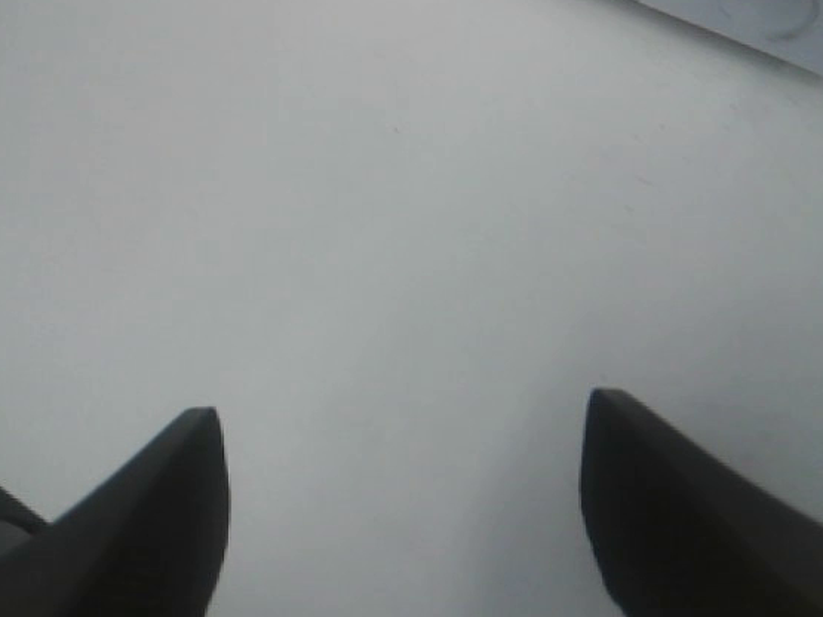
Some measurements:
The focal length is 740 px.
How far does the round button located at (765,2) sit to either side of the jaws? Round it.

14 centimetres right

how far in front of the tool tip is the round button located at (765,2), along the approach
Round it.

18 centimetres

